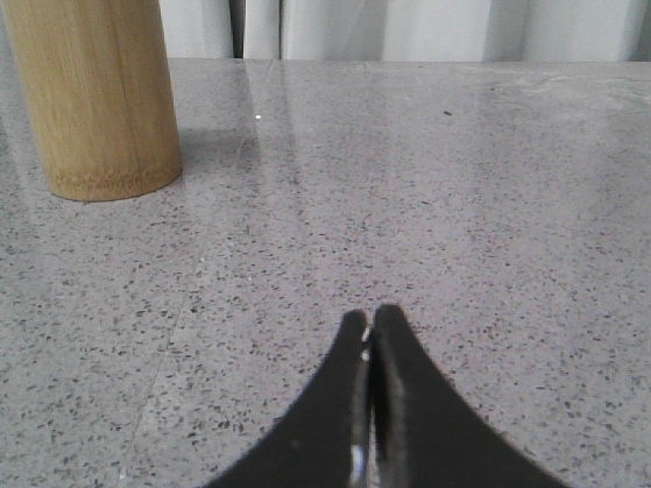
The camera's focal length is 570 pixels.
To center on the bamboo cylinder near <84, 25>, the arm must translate left.
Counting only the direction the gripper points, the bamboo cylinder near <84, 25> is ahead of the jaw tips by 19.9 centimetres.
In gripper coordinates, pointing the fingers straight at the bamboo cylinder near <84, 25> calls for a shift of 14.5 centimetres to the left and 4.9 centimetres up.
